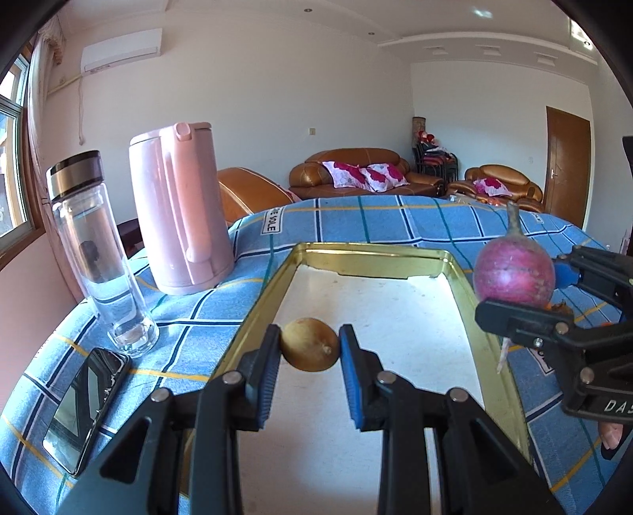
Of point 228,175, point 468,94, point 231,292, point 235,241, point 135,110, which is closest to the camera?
point 231,292

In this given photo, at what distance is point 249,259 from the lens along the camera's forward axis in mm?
372

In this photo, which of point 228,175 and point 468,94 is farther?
point 468,94

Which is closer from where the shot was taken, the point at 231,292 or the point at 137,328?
the point at 137,328

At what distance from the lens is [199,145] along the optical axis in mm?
242

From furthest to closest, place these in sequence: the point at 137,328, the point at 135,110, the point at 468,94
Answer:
the point at 468,94 → the point at 135,110 → the point at 137,328

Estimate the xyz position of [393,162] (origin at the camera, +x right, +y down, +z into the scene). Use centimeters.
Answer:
(123.0, -157.8, 312.4)

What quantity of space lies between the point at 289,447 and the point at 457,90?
193.58 inches

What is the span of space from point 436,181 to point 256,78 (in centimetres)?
273.8

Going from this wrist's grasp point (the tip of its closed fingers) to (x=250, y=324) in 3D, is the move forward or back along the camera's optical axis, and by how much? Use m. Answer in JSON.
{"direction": "forward", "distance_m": 0.058}

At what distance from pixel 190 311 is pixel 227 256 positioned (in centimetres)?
11.3

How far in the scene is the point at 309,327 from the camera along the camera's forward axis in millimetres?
109

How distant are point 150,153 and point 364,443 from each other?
351 mm

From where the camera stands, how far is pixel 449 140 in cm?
332.1

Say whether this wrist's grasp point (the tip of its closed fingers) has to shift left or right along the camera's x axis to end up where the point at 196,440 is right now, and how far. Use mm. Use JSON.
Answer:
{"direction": "left", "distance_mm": 30}

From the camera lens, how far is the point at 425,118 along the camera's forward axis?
11.481 feet

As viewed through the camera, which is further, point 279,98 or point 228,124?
point 279,98

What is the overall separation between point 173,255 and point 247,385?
26.6cm

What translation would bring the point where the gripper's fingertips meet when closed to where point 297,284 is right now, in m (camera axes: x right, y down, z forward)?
(-0.014, -0.019, 0.158)

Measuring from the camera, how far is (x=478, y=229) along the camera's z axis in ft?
1.219

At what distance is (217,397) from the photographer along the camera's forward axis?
0.066m

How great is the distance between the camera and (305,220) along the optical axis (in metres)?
0.399

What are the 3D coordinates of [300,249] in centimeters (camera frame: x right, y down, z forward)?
(-1.1, -2.7, 29.9)

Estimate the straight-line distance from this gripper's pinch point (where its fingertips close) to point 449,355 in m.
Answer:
0.143

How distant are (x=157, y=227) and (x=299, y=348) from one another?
262 millimetres

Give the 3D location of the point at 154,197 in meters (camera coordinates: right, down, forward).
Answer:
(-0.192, -0.090, 0.244)

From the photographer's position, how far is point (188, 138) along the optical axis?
0.189 meters
